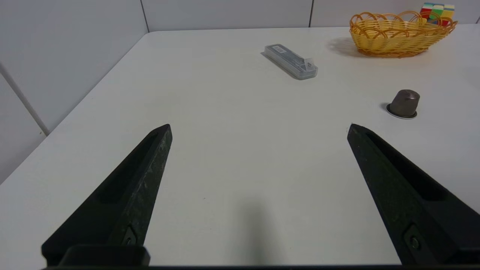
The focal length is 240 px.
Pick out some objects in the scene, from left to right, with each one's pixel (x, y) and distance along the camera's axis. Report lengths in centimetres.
clear plastic case: [301, 68]; 38.3 cm
brown coffee capsule: [404, 105]; 29.9 cm
yellow wicker basket: [406, 33]; 40.7 cm

